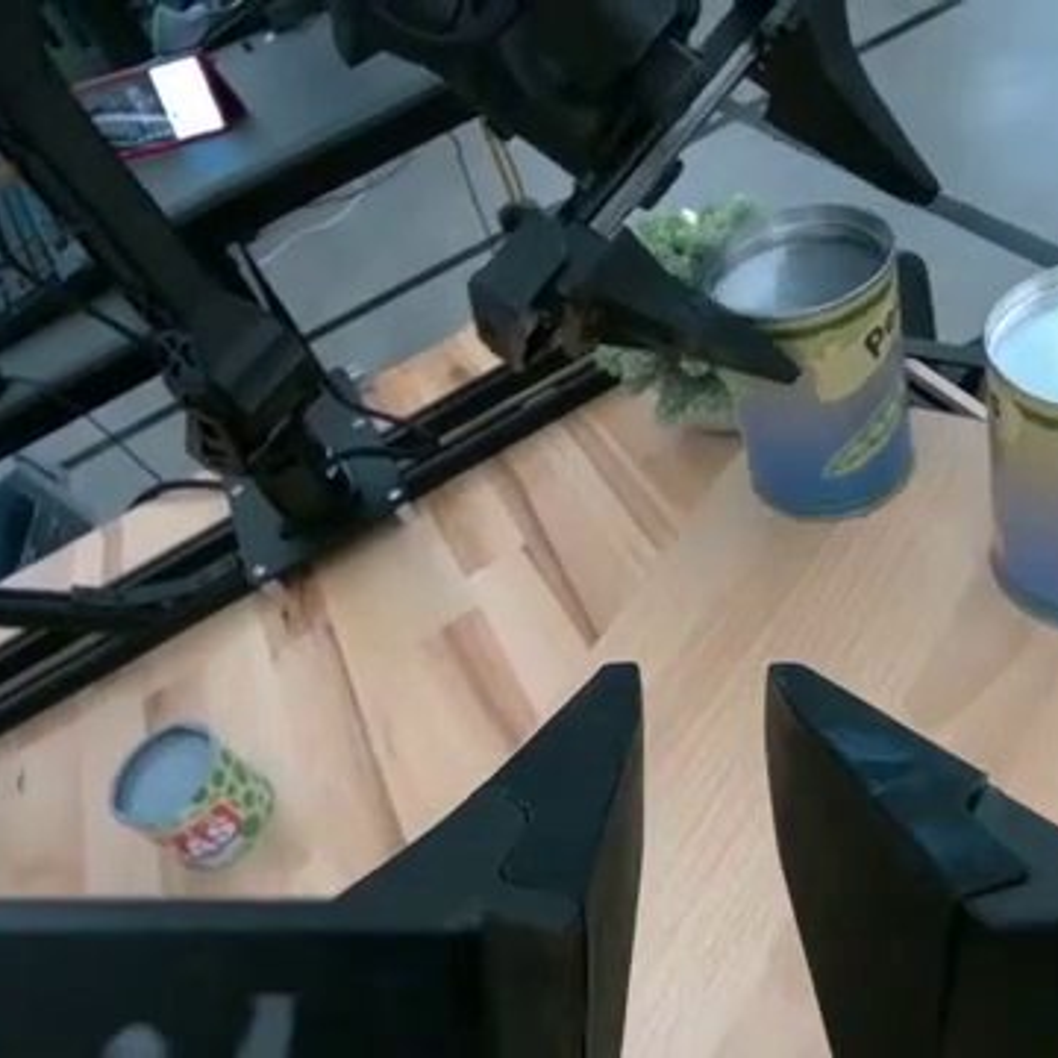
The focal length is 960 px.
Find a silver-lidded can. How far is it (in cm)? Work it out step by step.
Position in the image: (192, 794)
Edge pixels: (133, 754), (257, 839)
Size in the image = √((257 − 133)² + (839 − 754)²) = 150 px
Physical size ≈ 8.3 cm
Depth = focal length × physical size ÷ size in the image = 960 × 8.3 ÷ 150 = 53.1 cm
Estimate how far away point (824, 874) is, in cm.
8.9
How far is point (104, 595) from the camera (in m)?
0.65
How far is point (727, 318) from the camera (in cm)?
31.2
